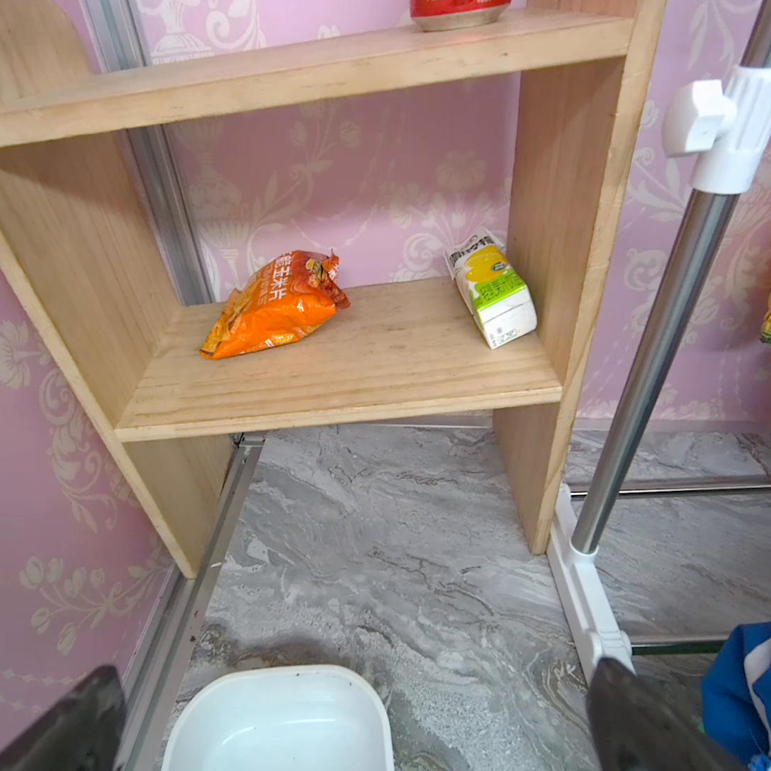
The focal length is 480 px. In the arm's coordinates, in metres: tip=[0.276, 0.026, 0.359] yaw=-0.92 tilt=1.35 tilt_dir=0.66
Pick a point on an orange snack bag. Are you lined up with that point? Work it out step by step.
Orange snack bag: pixel (272, 306)
Going straight down, the gripper lands: below the image
Offset right in the image: about -0.081 m
Offset up in the image: about 0.343 m
Image right, in the arm's axes = (cos(yaw), sin(yaw)) = (cos(-0.92), sin(-0.92)) = (0.606, -0.796)
Image up, in the arm's axes = (-sin(yaw), cos(yaw)) = (0.796, 0.606)
Move = offset right * image right + offset up * image up = -0.081 * (0.606, -0.796) + 0.343 * (0.796, 0.606) = (0.224, 0.272) m
Goal = tip + move = (0.276, 0.026) + (0.224, 0.272) = (0.500, 0.298) m
Distance to move = sqrt(0.224^2 + 0.272^2) = 0.352 m
Lined up (within 0.02 m)? 0.352 >= 0.02, so no
